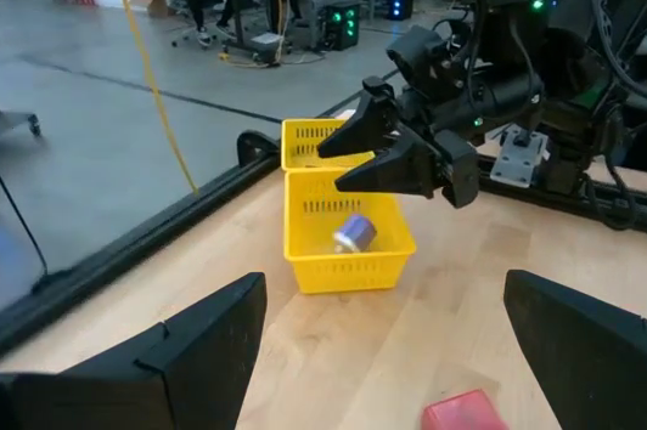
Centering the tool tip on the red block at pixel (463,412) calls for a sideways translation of 2.6 in to the right.
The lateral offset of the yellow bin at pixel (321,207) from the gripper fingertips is 1.6 in to the left.
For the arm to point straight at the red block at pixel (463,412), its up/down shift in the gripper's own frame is 5.9 in down.
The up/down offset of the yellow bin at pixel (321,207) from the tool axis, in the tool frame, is 3.7 in down.
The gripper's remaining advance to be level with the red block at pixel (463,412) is 3.9 in.
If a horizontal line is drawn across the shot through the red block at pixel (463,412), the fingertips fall above it.
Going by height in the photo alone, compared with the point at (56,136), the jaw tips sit lower.
